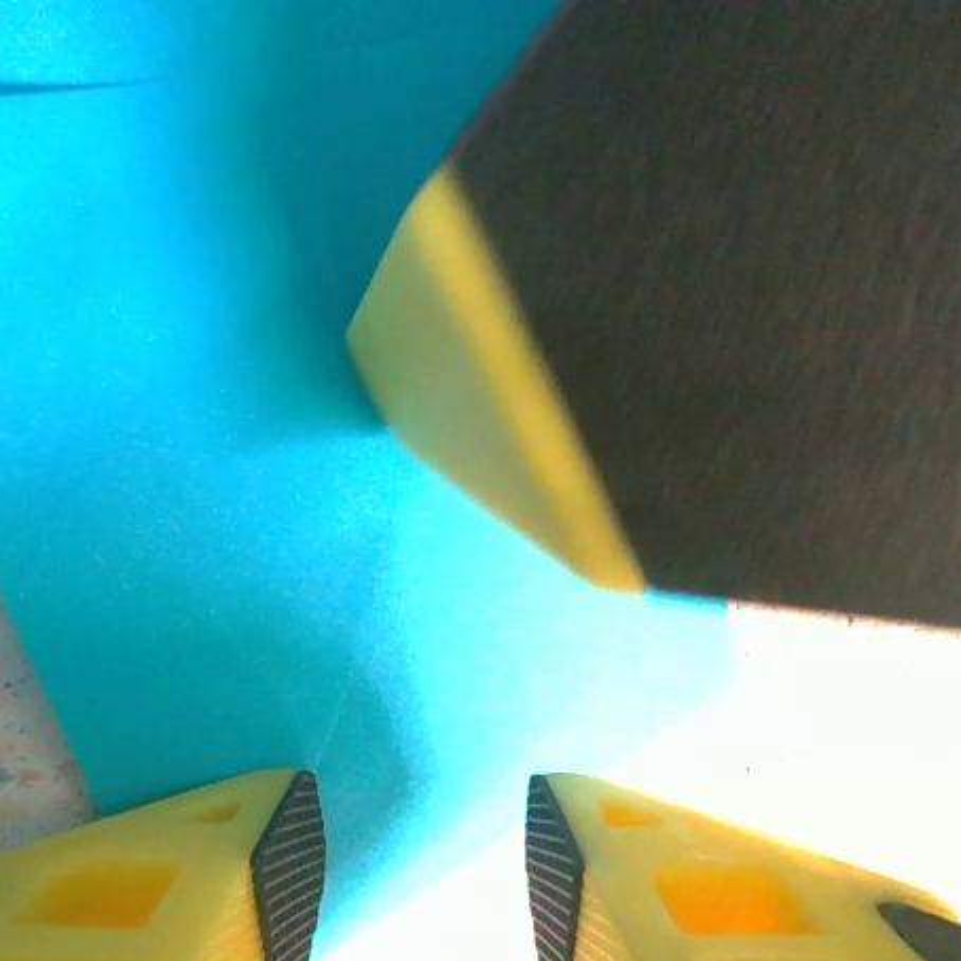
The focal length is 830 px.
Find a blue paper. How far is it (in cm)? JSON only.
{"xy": [121, 274], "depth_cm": 7.9}
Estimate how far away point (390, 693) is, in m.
0.099
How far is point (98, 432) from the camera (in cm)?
7.9
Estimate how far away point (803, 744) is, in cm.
14.3
